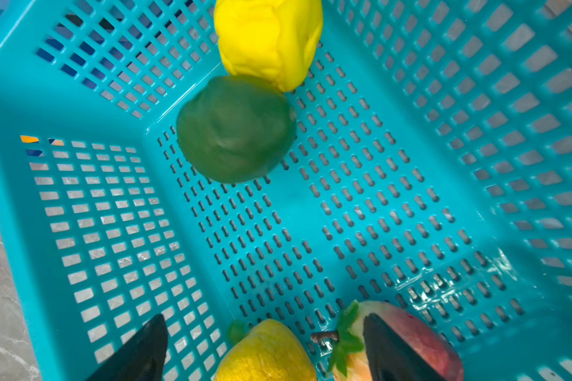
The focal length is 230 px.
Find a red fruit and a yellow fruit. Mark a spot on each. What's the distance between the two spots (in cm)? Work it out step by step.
Red fruit: pixel (424, 341), depth: about 11.9 cm
Yellow fruit: pixel (266, 370), depth: about 12.6 cm
Gap across the image: about 8.5 cm
Depth gap = 12.6 - 11.9 = 0.7 cm
Straight-line distance = sqrt(gap across the image^2 + depth gap^2) = sqrt(8.5^2 + 0.7^2) = 8.5 cm
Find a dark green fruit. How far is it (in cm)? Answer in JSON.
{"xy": [235, 125], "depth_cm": 12.4}
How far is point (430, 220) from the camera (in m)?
0.154
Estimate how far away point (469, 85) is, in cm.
11.2
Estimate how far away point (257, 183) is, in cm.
19.3
